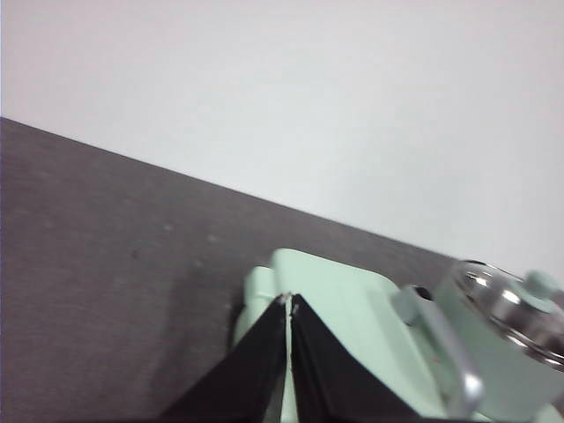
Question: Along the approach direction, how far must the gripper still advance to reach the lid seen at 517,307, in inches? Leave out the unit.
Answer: 10.0

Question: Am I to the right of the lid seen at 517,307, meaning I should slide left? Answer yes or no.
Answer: No

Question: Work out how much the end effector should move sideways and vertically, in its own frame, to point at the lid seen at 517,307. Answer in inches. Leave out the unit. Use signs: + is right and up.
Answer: 9.4, -6.7

